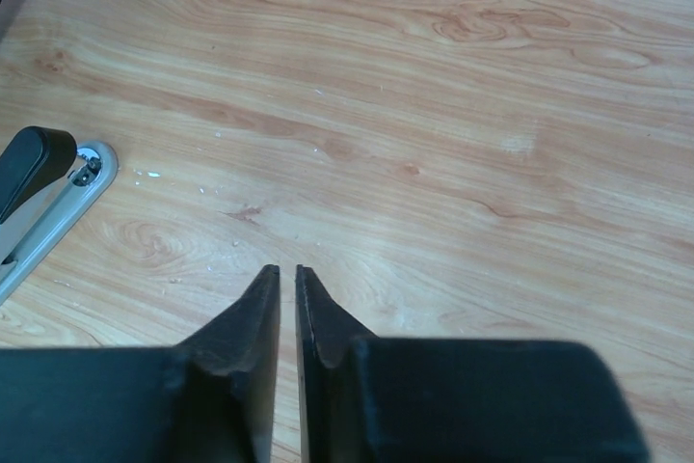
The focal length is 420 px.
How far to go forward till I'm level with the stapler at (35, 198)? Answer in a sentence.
The approach-axis offset between the TCP and the stapler at (35, 198) is 9.7 centimeters.
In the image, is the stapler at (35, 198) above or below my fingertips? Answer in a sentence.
In the image, the stapler at (35, 198) is above the fingertips.
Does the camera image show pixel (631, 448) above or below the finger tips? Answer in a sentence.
In the camera image, pixel (631, 448) is below the finger tips.
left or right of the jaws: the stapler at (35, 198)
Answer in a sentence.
Relative to my fingers, the stapler at (35, 198) is on my left.
